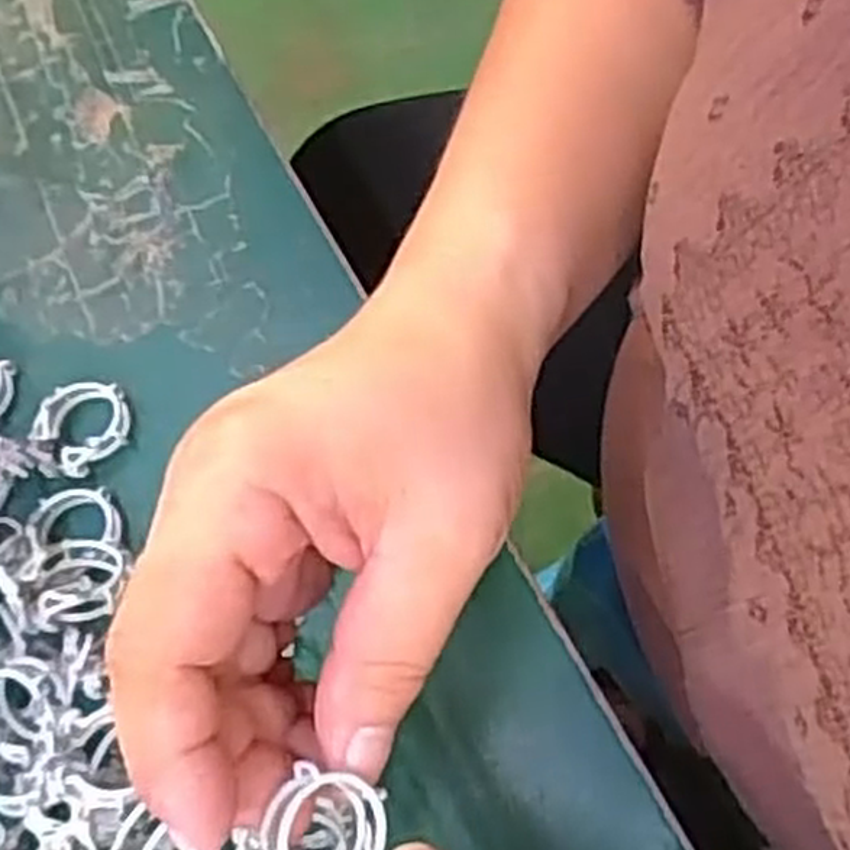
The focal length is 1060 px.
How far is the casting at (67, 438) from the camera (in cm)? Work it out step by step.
Opposite edges: (29, 431), (131, 430)
Real span ≈ 3.2 cm
Span in the image = √((131 − 29)² + (431 − 430)²) = 102 px
Depth = focal length × real span / span in the image = 1060 × 3.2 / 102 = 33.3 cm
